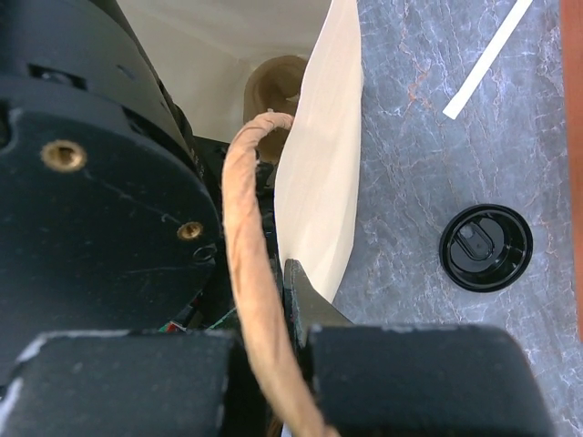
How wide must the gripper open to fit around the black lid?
approximately 9.0 cm

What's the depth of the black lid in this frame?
approximately 36.4 cm

